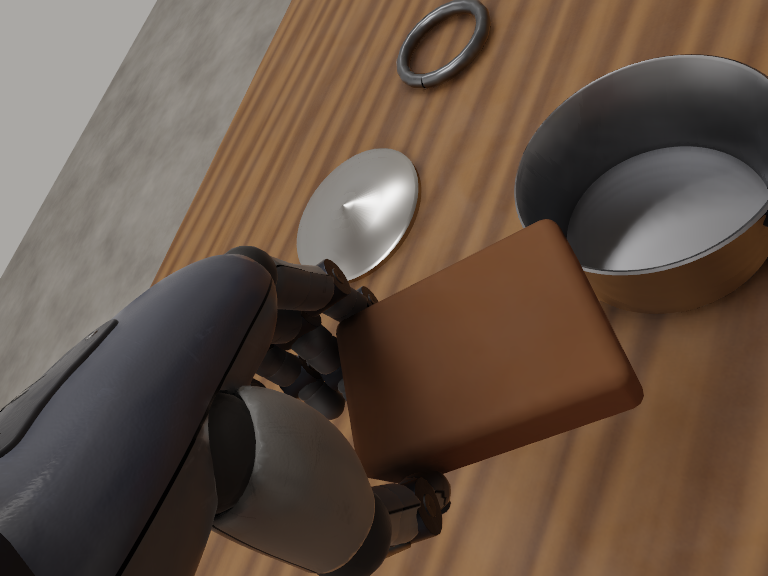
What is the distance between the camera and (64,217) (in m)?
3.651

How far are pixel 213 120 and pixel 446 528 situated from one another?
287.5 centimetres

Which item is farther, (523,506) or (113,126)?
(113,126)

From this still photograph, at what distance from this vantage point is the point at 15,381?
2.990 m

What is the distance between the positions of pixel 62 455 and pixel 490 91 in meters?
0.520

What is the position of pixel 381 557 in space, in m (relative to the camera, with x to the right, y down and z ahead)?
(-0.001, 0.063, 0.120)

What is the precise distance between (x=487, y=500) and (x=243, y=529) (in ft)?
0.983

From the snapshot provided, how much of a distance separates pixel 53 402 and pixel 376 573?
0.363 meters

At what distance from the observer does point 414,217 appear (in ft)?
1.655

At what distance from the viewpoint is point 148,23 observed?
4399 mm

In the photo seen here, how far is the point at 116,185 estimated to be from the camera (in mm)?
3302

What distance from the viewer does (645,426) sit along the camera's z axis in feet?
1.051

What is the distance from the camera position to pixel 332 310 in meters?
0.188

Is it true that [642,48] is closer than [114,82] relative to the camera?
Yes

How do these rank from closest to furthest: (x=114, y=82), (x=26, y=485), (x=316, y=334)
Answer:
(x=26, y=485), (x=316, y=334), (x=114, y=82)

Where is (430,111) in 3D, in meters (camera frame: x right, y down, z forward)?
(0.051, -0.193, 0.558)

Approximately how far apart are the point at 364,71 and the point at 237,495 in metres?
0.656

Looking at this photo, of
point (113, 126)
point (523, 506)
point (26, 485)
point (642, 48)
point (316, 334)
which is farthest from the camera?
point (113, 126)

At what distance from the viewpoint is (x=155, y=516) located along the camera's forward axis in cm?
7.3

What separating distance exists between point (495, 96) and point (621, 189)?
0.600 feet

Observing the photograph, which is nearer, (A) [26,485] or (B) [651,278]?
(A) [26,485]

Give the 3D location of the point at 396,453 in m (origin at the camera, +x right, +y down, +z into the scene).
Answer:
(0.004, 0.052, 0.160)

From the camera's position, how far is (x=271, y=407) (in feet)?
0.325
